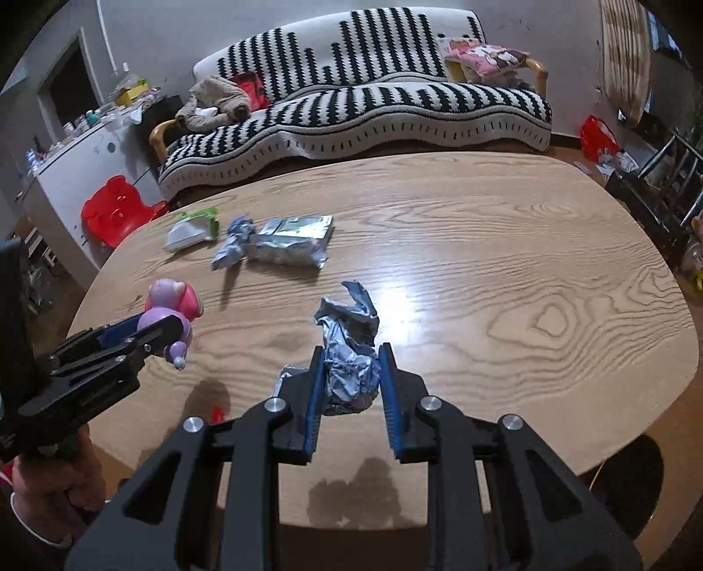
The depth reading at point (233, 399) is 0.219 m.
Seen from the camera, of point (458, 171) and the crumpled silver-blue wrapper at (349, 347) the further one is point (458, 171).
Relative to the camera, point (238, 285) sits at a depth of 0.316 m.
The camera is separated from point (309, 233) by 0.334 m.
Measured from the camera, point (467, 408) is 0.182 m away.
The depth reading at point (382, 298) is 0.266 m.
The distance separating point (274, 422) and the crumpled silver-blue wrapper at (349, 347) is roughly 0.054 m.
